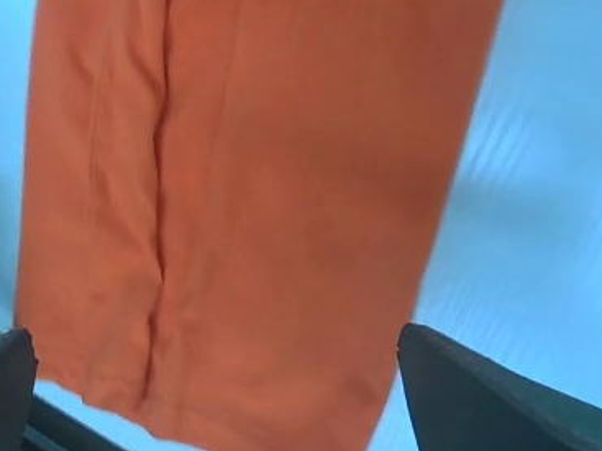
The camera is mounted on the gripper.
Question: Tell me the distance between the camera and pixel column 261, row 195. Use mm. Leave out the unit.
Answer: 271

Question: Tell me the distance between the camera and pixel column 419, row 425. Use mm. Leave out the unit.
Answer: 139

Question: Tell me the distance between the camera and pixel column 460, row 446. Use mm. Leave out the unit.
Answer: 116

Question: Tell me the distance between the camera and pixel column 478, row 330. Use mm. Leave out the unit.
Answer: 255

Question: Tell me the distance between the camera and pixel column 102, row 53. Use mm. Leave out the unit.
Answer: 287

Question: Tell me the distance between the camera and pixel column 292, row 122. Use mm. Leave out the unit.
Answer: 262

Question: What depth would a depth sensor at the camera report for pixel column 325, row 215 in mm? Leave out the unit.
Answer: 263

